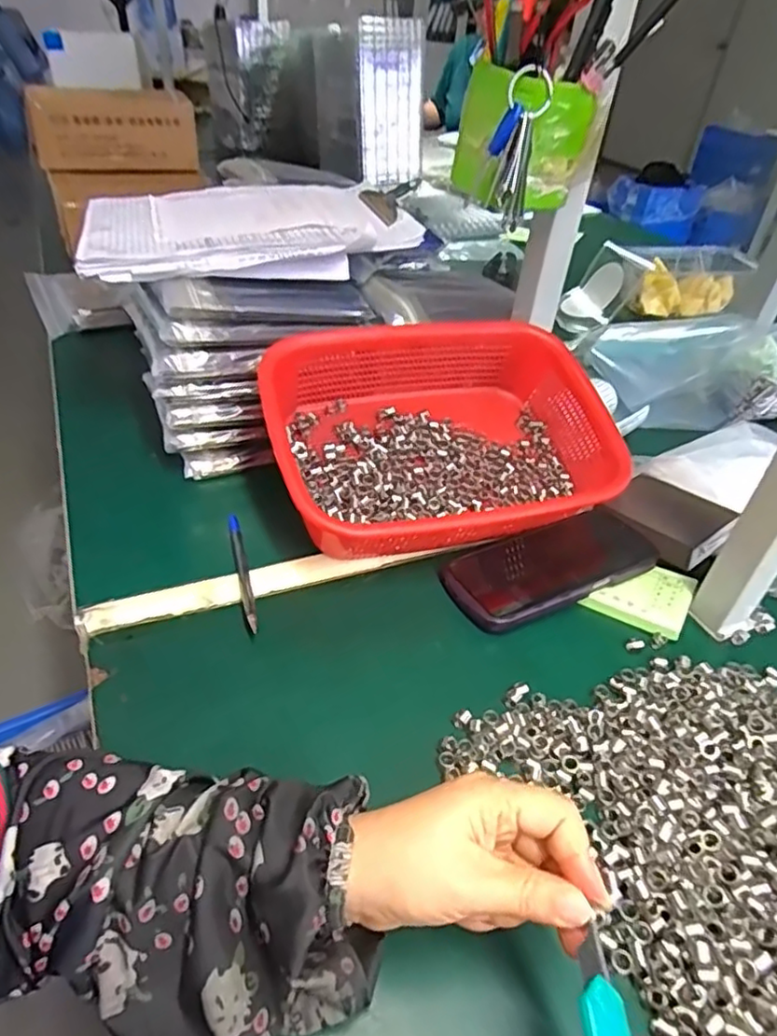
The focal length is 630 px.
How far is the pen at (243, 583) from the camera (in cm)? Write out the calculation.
Edges: (232, 514), (254, 637)
Physical size across the line of sight ≈ 9.6 cm
Apparent size = √((254 - 232)² + (637 - 514)²) = 125 px
Distance from the camera = focal length × physical size / apparent size = 630 × 9.6 / 125 = 48.4 cm
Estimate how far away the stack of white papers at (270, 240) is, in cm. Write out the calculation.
Edges: (80, 235), (423, 231)
Physical size across the line of sight ≈ 33.3 cm
Apparent size = √((423 - 80)² + (235 - 231)²) = 343 px
Distance from the camera = focal length × physical size / apparent size = 630 × 33.3 / 343 = 61.2 cm
